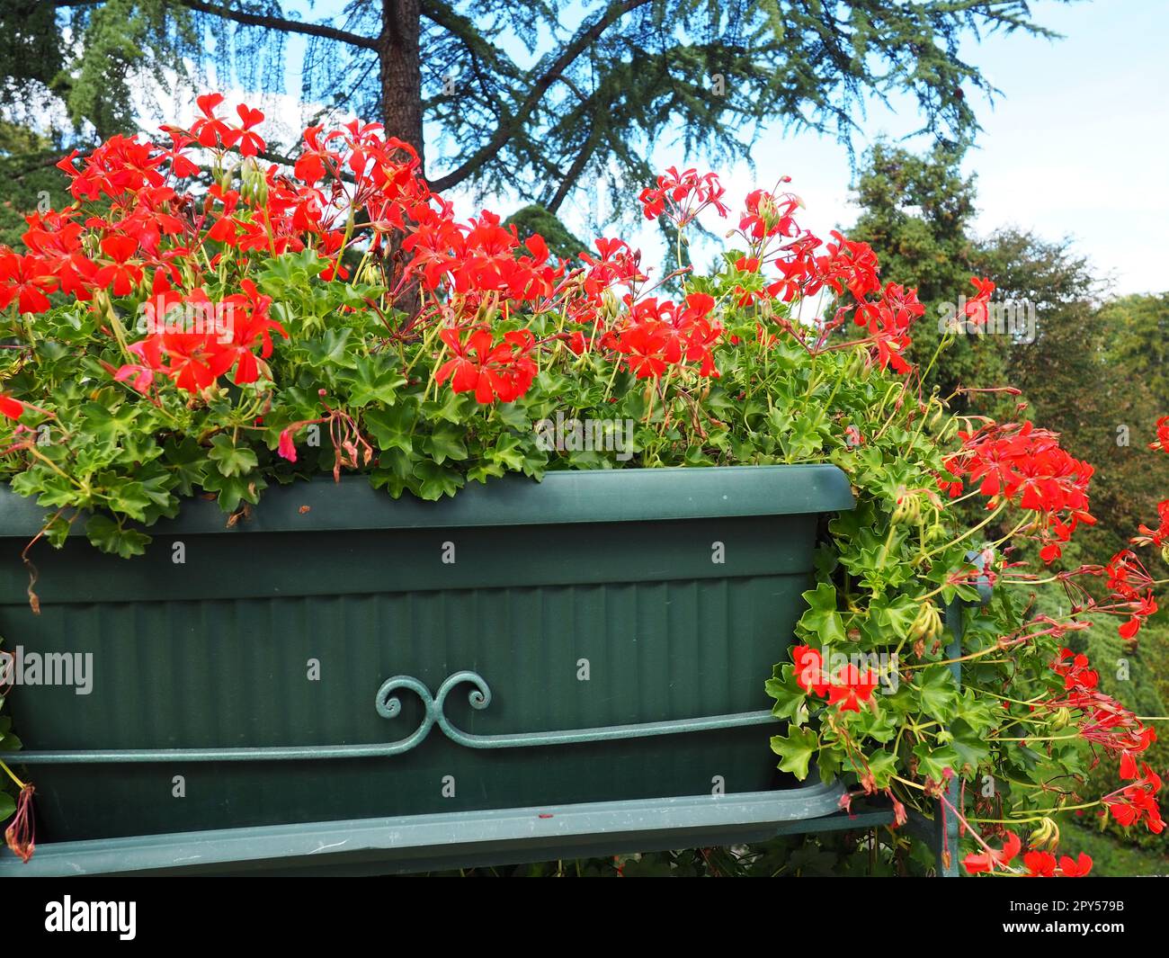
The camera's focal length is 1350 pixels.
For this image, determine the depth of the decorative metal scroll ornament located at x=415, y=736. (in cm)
Somewhere near 82.7 centimetres.
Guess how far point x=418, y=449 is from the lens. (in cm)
Roughly 82.0 centimetres from the viewpoint.
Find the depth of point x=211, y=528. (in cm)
Close to 80.0 centimetres.
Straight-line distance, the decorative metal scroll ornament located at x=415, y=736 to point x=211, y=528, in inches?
Somewhere around 6.9 inches.
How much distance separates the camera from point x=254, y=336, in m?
0.770 metres.
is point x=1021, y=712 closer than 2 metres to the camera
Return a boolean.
true
